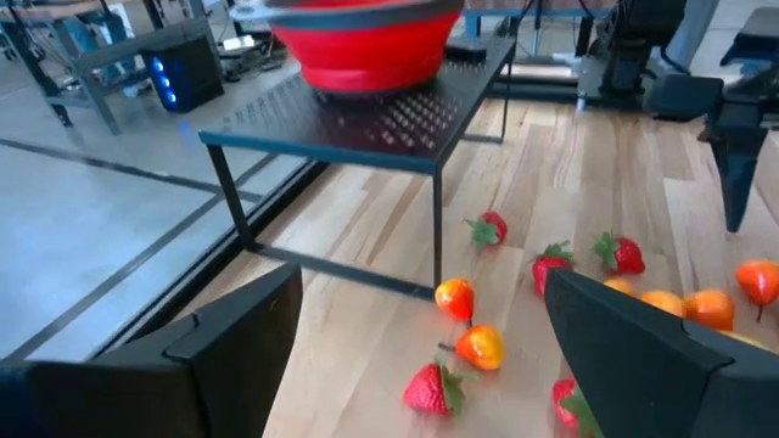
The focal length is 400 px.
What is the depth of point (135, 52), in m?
2.849
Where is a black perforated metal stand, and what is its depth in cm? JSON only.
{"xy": [393, 133], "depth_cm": 30.3}
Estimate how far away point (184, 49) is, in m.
2.983
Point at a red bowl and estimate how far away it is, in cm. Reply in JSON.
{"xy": [369, 54], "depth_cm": 31.9}
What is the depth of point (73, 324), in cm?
144.5
